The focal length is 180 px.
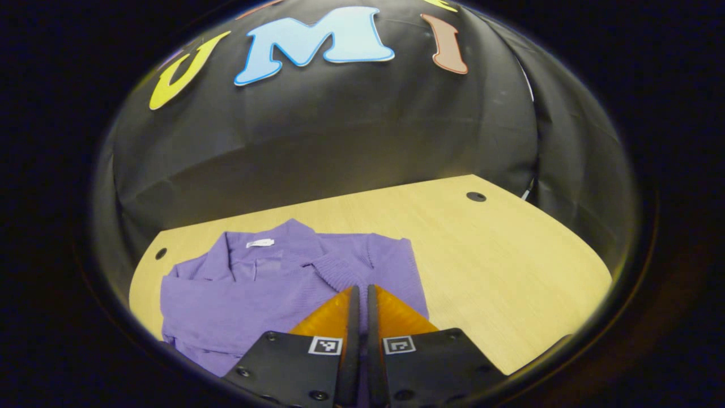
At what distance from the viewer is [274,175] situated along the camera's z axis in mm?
406

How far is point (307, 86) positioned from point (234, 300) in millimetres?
468

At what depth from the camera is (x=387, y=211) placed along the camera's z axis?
36.7cm

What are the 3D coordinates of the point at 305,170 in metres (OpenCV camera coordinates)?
(-0.138, -0.105, 0.417)

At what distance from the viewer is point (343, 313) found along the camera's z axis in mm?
99

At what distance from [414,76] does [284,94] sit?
0.31m

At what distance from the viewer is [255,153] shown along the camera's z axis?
0.36 metres

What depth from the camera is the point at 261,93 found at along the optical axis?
27.1 centimetres

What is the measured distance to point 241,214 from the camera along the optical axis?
433 millimetres

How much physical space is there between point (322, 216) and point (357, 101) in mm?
303

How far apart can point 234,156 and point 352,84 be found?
0.34m

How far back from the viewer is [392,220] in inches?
13.26

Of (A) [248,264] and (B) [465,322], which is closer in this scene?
(B) [465,322]

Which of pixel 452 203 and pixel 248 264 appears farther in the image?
pixel 452 203

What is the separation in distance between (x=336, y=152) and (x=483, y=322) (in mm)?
451

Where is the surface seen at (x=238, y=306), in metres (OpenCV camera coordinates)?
(-0.169, 0.153, 0.169)

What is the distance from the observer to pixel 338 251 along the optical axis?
0.26 meters

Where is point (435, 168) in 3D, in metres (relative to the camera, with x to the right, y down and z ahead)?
(0.217, -0.135, 0.486)

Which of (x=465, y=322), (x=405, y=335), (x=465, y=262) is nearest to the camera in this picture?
(x=405, y=335)

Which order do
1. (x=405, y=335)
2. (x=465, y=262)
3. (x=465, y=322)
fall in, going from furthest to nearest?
(x=465, y=262), (x=465, y=322), (x=405, y=335)

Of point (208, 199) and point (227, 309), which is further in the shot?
point (208, 199)

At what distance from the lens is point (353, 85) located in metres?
0.31

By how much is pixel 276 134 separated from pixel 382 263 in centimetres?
37.3
